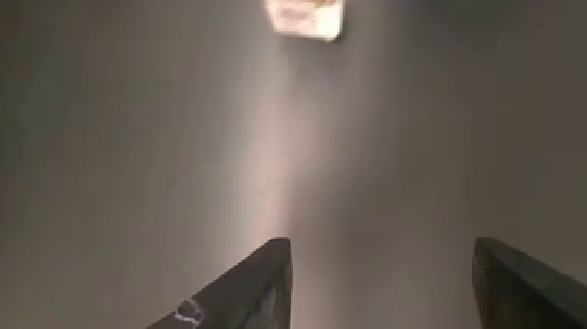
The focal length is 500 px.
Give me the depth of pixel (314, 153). That's 34.2 centimetres.
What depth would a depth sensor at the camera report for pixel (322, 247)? Depth: 33.9 centimetres.
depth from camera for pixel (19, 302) Roughly 35.9 centimetres from the viewpoint.
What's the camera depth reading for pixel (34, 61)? 36.4 centimetres, roughly.
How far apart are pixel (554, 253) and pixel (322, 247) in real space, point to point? 15.9 centimetres
